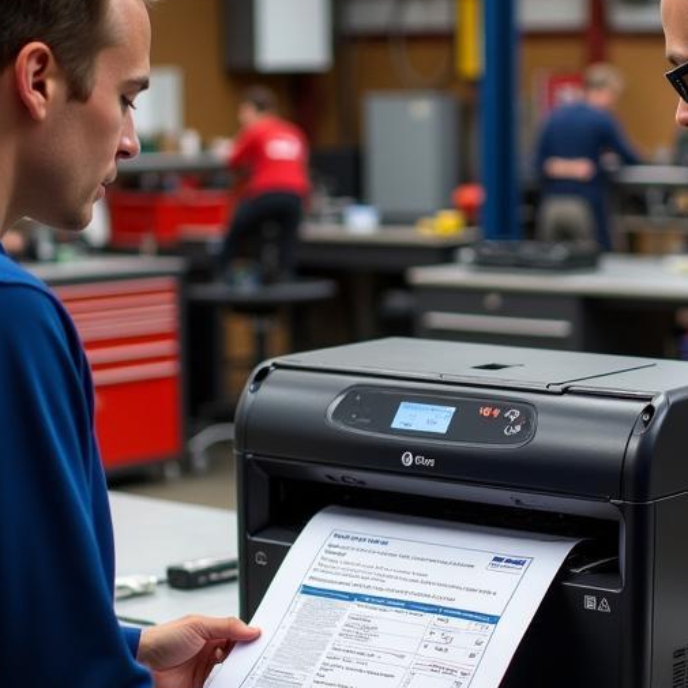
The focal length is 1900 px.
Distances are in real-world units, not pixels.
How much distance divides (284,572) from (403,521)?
0.12 m

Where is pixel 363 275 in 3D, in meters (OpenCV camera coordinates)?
(0.09, -0.33, 9.23)

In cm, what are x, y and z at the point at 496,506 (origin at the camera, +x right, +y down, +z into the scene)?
(14, 15, 170)

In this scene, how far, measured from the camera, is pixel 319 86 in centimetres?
1284

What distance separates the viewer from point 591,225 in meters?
9.46

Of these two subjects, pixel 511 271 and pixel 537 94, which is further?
pixel 537 94

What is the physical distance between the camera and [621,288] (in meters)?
6.14

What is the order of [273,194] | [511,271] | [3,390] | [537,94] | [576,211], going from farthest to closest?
1. [537,94]
2. [576,211]
3. [273,194]
4. [511,271]
5. [3,390]

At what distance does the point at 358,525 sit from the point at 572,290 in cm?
450

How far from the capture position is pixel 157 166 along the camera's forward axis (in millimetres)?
9627

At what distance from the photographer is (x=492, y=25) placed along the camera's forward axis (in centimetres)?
676

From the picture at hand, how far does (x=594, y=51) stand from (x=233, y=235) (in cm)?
458

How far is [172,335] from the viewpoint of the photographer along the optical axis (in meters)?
7.19

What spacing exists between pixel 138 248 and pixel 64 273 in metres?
1.18

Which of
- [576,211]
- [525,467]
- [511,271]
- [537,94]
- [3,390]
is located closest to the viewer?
[3,390]

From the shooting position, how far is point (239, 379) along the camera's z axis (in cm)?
944

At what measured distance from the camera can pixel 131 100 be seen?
4.72ft

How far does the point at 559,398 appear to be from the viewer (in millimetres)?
1669

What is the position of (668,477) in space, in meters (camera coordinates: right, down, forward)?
(0.28, 0.11, 1.60)

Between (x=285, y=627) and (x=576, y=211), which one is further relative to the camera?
(x=576, y=211)

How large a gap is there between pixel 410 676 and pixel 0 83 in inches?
24.3

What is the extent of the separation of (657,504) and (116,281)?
5.52 meters

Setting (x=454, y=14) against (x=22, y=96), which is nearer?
(x=22, y=96)
